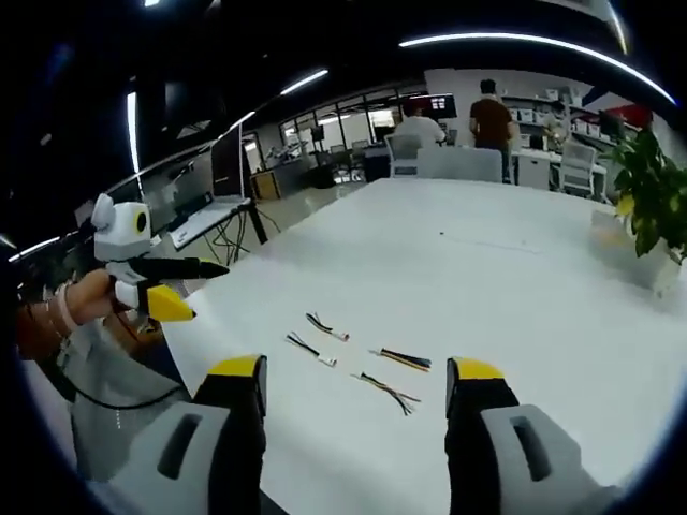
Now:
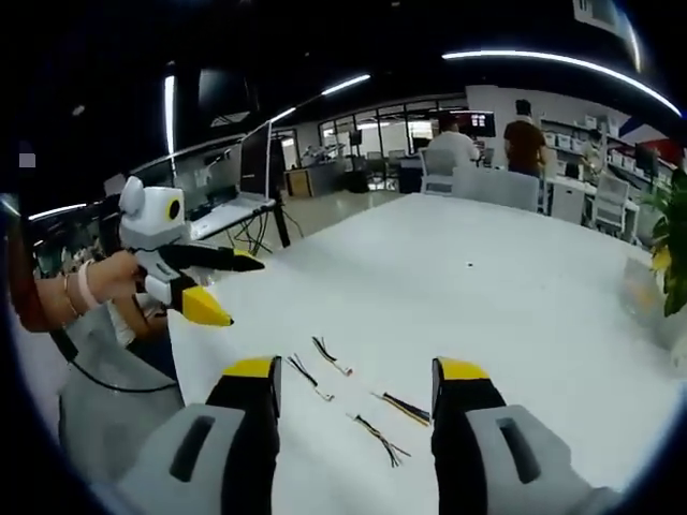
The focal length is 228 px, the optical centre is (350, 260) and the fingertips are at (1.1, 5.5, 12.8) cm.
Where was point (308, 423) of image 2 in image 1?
[316, 389]
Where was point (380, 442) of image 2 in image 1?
[388, 394]
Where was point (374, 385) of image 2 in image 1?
[371, 344]
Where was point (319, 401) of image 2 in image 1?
[323, 368]
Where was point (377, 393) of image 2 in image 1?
[375, 350]
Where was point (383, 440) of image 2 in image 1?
[391, 391]
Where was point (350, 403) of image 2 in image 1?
[352, 365]
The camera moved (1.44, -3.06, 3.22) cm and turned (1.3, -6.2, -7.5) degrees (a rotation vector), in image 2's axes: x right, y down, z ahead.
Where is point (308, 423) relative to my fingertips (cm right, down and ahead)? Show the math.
In image 1: (316, 389)
Lens distortion: too large to triangulate
Depth ≈ 21.2 cm
Right of the camera ≈ -4.9 cm
Down from the camera ≈ 19.0 cm
Offset = (right, down, depth) - fingertips = (-4.9, 19.0, 21.2) - (1.1, 5.5, 12.8) = (-6.0, 13.5, 8.4) cm
Between the fingers? no
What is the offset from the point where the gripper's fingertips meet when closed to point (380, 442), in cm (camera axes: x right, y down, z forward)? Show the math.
In image 1: (388, 394)
Lens distortion: too large to triangulate
Depth ≈ 18.3 cm
Right of the camera ≈ 3.2 cm
Down from the camera ≈ 19.4 cm
Offset = (right, down, depth) - fingertips = (3.2, 19.4, 18.3) - (1.1, 5.5, 12.8) = (2.1, 13.9, 5.5) cm
Between the fingers? no
